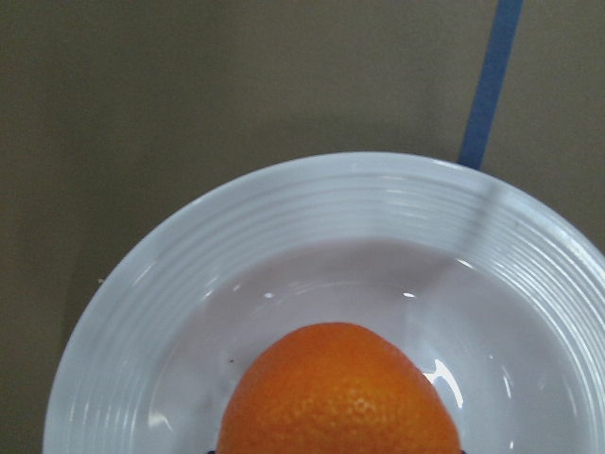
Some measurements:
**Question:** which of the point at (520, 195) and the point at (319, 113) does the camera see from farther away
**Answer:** point at (319, 113)

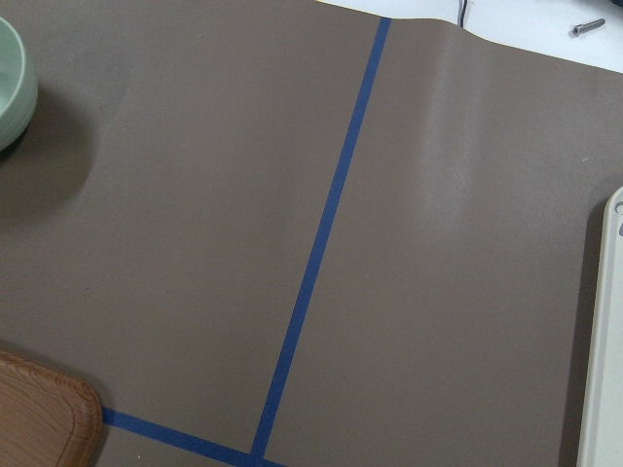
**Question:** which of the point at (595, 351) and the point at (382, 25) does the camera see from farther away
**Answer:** point at (382, 25)

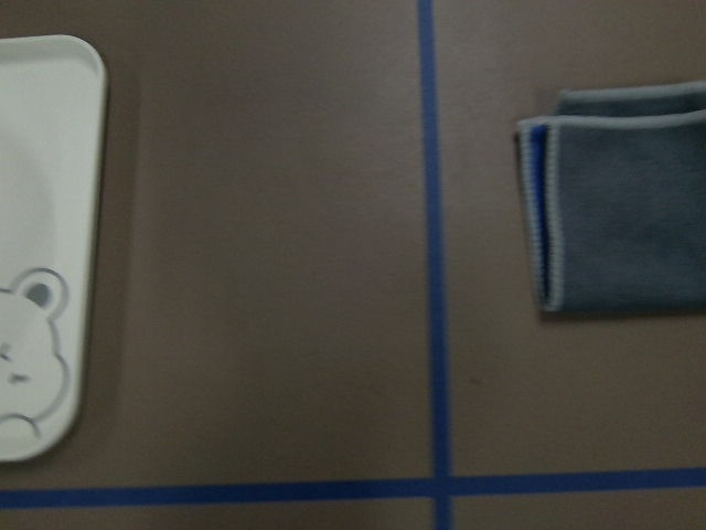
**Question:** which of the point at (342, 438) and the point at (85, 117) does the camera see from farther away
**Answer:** point at (85, 117)

